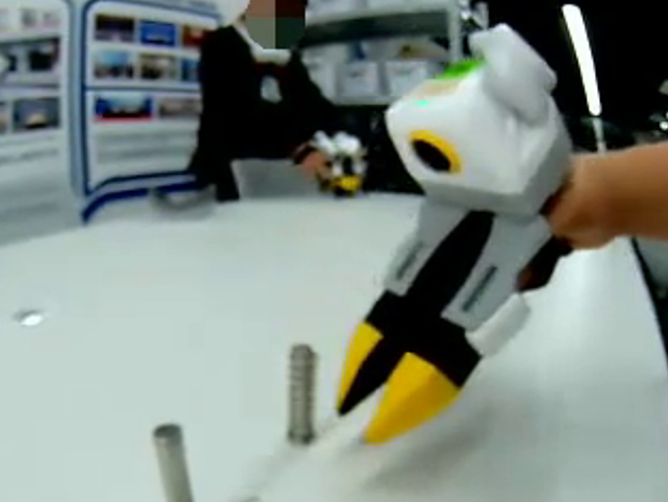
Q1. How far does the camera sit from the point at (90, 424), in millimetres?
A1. Approximately 236 mm.

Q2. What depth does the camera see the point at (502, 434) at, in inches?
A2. Approximately 9.9 in.

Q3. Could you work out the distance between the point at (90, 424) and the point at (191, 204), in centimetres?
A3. Approximately 85.9 cm.

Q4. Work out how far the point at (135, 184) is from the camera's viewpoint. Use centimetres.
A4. Approximately 230.6 cm.

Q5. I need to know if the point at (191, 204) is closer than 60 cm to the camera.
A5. No.

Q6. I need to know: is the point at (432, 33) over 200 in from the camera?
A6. No.

